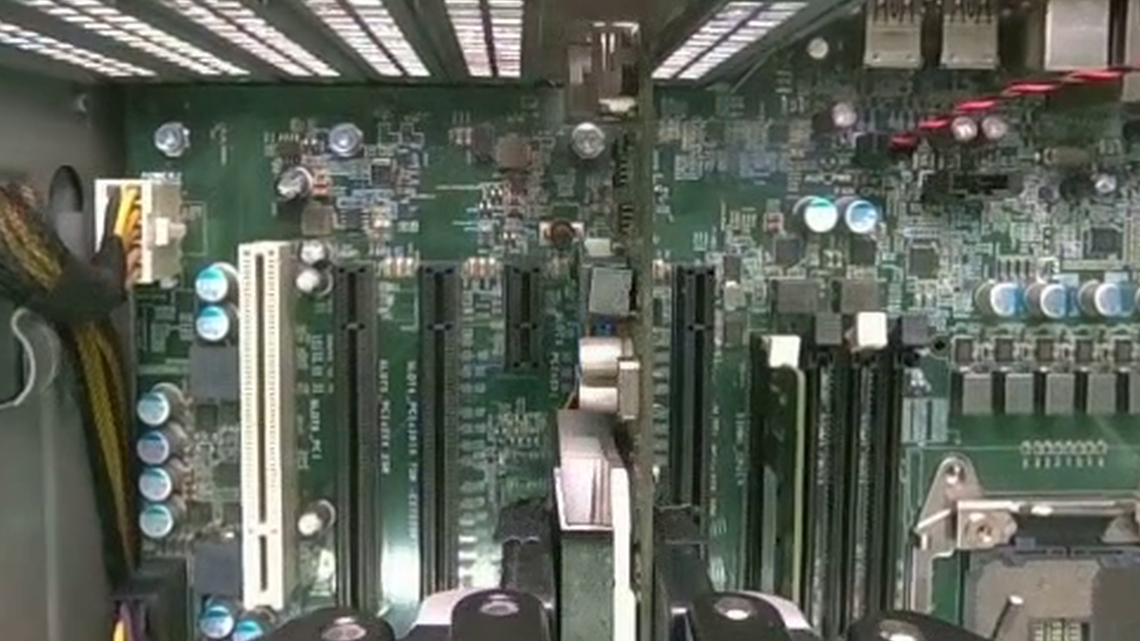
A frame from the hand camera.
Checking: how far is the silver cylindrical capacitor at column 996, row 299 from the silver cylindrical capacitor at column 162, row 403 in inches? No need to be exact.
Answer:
around 8 in
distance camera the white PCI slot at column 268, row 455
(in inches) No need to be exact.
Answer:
around 8 in
